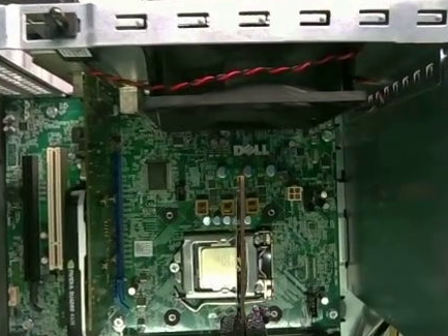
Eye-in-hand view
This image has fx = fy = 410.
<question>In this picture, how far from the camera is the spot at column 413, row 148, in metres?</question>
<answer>Its depth is about 0.207 metres.</answer>
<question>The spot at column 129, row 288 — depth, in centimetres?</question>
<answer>It's about 29.4 centimetres away.</answer>
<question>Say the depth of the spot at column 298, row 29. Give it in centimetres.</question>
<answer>It's about 14.9 centimetres away.</answer>
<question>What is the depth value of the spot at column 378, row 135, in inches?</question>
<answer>The camera is 9.9 inches from the spot at column 378, row 135.</answer>
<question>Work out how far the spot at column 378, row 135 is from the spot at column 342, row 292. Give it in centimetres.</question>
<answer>They're about 13.2 centimetres apart.</answer>
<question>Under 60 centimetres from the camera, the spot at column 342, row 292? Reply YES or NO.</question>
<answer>YES</answer>
